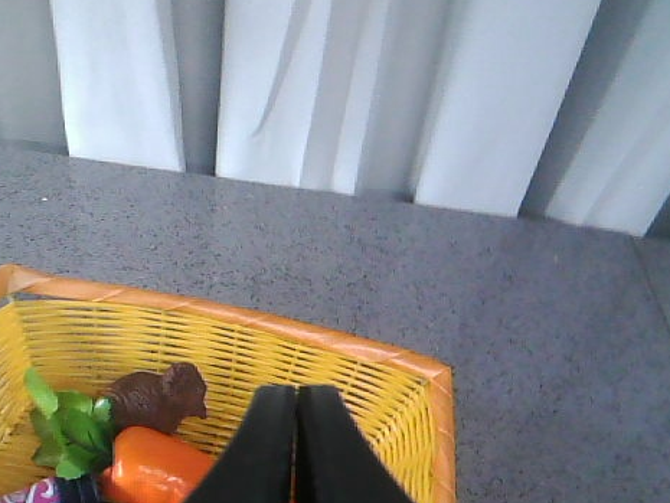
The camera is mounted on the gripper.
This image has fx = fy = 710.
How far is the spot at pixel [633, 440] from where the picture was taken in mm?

approx. 500 millimeters

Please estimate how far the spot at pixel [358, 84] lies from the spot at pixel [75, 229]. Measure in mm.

approx. 253 millimeters

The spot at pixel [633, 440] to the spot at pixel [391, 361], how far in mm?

approx. 193 millimeters

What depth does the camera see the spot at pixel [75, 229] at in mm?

approx. 552 millimeters

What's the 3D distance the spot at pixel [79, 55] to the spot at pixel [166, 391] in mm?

approx. 297 millimeters

